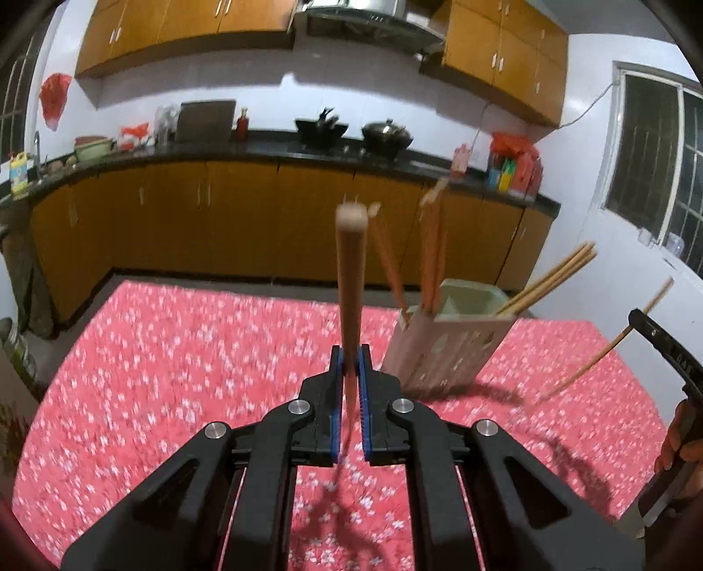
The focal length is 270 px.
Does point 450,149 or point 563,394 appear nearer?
point 563,394

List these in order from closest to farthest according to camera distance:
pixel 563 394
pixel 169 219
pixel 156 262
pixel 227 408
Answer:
1. pixel 227 408
2. pixel 563 394
3. pixel 169 219
4. pixel 156 262

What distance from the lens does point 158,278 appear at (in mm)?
1375

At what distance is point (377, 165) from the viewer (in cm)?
127.6

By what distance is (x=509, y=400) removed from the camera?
0.33 m

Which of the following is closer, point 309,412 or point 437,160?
point 309,412

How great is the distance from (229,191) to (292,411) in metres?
1.37

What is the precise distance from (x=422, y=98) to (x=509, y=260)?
1325mm

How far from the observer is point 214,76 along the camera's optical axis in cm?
123.7

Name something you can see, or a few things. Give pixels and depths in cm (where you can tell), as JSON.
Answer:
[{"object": "red floral tabletop", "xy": [175, 374], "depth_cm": 27.5}, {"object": "wooden chopstick", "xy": [350, 281]}, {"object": "pale utensil holder", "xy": [444, 346], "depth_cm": 26.7}]

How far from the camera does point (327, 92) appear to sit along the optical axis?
145.5 centimetres

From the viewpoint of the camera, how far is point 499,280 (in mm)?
1808

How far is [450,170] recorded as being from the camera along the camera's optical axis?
182.8 cm

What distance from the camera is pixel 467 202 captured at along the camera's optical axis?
144.1 centimetres

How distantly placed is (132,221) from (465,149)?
2.26 meters

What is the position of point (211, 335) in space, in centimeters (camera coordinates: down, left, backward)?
(7.1, 19.8, -34.4)

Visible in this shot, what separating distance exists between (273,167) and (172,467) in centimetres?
133.6

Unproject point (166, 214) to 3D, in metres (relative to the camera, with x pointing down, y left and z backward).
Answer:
(-0.385, 0.993, -1.183)
